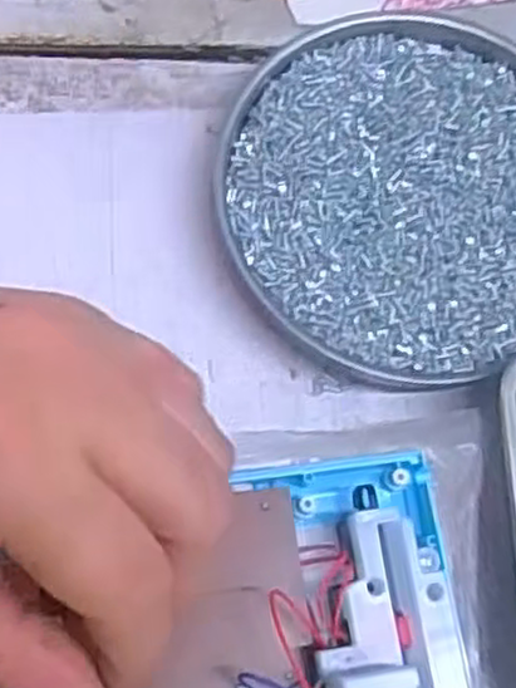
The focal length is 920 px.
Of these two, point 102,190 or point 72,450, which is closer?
point 72,450

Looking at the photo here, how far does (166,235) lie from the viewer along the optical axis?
1.084 ft

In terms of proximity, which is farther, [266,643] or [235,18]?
[235,18]

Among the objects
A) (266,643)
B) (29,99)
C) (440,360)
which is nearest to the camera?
(266,643)

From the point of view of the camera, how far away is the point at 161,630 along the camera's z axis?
0.191 meters

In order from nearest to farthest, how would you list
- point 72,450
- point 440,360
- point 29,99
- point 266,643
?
point 72,450
point 266,643
point 440,360
point 29,99

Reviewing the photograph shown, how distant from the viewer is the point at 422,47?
0.342m

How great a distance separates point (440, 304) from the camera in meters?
0.319

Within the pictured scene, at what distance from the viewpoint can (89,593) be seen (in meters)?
0.178

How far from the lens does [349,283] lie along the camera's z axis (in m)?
0.320

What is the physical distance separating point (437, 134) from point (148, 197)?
0.107 meters

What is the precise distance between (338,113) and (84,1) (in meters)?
0.107

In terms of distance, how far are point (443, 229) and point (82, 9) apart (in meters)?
0.160

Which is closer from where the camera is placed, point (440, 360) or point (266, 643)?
point (266, 643)

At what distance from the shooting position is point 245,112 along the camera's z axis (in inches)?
12.86

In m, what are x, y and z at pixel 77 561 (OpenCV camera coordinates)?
(-0.035, 0.042, 0.177)

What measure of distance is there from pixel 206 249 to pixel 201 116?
0.055 m

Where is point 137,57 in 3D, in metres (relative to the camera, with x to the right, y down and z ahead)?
(-0.046, -0.109, 0.350)

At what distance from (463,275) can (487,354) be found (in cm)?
3.2

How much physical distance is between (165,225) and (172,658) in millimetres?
154

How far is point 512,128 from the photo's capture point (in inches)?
13.19

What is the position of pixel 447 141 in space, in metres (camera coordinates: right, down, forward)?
(0.069, -0.073, 0.336)

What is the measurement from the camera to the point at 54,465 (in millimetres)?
180
